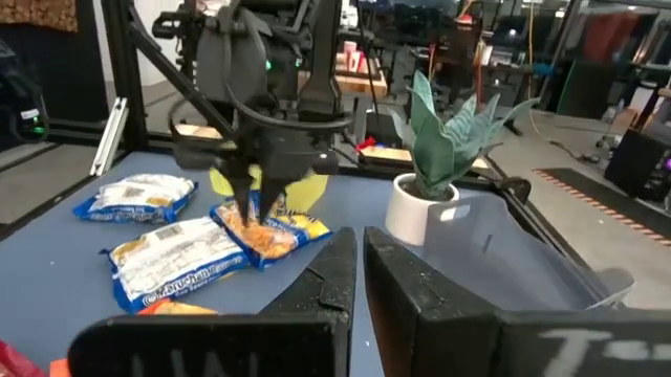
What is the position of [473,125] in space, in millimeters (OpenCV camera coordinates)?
(188, -85, 461)

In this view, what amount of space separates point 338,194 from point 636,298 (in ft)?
6.047

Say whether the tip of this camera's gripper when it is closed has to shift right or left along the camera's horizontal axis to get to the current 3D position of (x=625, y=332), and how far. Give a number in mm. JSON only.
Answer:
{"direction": "right", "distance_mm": 21}

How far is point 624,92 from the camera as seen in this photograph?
3.941 metres

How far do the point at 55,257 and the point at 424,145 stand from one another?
0.462 meters

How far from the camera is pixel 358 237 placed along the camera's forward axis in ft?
1.617

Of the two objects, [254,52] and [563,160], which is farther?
[563,160]

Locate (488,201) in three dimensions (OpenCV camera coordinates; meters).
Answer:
(0.221, 0.019, 0.491)

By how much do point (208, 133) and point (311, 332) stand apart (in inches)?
31.06

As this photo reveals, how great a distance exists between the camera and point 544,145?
3.768 m

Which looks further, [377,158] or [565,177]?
[565,177]

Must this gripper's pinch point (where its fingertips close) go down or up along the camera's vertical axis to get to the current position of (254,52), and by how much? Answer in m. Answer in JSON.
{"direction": "up", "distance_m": 0.126}

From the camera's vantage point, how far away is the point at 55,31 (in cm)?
236.2

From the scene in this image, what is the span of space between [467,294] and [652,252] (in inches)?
107.38

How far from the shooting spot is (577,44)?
3.903 m

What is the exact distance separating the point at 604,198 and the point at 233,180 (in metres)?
3.183

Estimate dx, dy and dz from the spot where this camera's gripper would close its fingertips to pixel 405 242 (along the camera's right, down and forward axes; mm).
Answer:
(94, 61, 395)

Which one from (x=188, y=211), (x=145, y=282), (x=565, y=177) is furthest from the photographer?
(x=565, y=177)

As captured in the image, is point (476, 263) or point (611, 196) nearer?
point (476, 263)

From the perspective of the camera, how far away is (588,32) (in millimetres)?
3855

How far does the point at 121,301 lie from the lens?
34.2 cm

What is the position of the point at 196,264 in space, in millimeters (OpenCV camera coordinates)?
(-151, 84, 375)

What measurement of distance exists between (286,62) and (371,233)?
0.907 feet

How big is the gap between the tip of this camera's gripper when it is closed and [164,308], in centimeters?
27.7

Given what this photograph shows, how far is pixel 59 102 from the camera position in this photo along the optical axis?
2528 millimetres

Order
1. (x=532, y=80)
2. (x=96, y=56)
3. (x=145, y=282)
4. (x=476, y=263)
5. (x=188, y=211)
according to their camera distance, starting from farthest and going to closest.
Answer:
1. (x=532, y=80)
2. (x=96, y=56)
3. (x=188, y=211)
4. (x=476, y=263)
5. (x=145, y=282)

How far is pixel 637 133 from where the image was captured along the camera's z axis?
2714 mm
